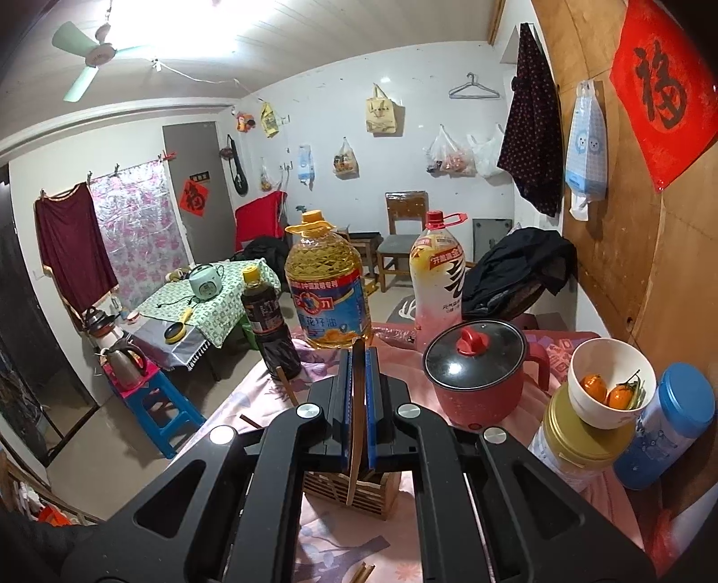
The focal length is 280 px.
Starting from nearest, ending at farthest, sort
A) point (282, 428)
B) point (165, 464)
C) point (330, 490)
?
point (282, 428)
point (330, 490)
point (165, 464)

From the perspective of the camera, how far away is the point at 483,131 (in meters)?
1.865

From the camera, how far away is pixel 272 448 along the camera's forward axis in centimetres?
6.1

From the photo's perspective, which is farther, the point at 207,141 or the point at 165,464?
the point at 207,141

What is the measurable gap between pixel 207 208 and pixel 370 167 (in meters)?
1.804

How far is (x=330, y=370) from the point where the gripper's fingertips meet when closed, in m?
0.492

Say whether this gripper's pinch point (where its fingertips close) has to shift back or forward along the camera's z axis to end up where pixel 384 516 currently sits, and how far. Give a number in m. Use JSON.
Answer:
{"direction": "forward", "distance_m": 0.148}

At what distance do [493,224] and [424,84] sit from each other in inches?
54.08

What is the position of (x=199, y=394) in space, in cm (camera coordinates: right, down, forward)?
(-109.9, 73.9, 155.8)

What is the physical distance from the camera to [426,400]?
1.588 ft

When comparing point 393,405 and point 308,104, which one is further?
point 308,104

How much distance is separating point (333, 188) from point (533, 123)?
6.786ft

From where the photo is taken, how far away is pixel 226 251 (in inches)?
114.01

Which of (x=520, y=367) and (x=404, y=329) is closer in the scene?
(x=520, y=367)

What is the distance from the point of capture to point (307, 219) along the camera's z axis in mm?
542

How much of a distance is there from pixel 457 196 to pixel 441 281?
2052mm

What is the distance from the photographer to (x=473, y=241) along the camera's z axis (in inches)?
92.88

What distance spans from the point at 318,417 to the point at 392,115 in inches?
94.42

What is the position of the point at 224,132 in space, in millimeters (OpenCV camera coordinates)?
(-1578, -1816, 2584)

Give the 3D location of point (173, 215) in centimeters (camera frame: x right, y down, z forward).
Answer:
(-180.9, -69.7, 218.1)

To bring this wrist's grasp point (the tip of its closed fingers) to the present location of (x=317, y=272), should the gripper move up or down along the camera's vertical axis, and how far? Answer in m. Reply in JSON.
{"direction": "up", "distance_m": 0.065}

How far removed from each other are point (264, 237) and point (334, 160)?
0.993 meters

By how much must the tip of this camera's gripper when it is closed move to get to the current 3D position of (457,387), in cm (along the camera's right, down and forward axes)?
(13.7, 10.3, 22.2)

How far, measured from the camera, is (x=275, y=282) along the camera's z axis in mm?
2039

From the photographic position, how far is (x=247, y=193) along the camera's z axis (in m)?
2.925

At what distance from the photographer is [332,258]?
53.8 cm

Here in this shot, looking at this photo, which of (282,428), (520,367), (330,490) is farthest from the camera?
(520,367)
